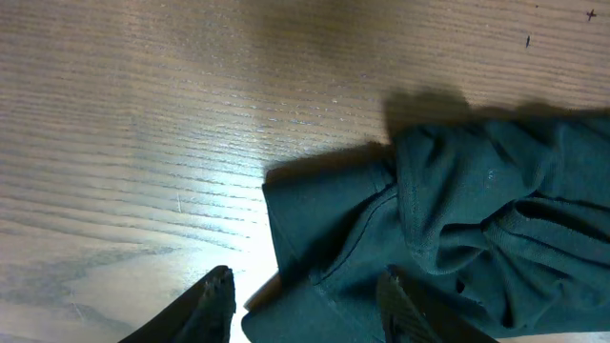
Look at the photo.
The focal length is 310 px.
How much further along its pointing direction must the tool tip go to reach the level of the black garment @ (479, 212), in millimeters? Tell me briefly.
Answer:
68 millimetres in the pointing direction.
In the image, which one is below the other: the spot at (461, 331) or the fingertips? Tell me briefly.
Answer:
In the image, the spot at (461, 331) is below the fingertips.
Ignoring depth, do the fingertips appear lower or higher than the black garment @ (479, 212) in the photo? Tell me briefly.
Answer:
The fingertips are lower in the photo.
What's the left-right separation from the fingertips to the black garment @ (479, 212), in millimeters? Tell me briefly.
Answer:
My estimate is 92 millimetres right.
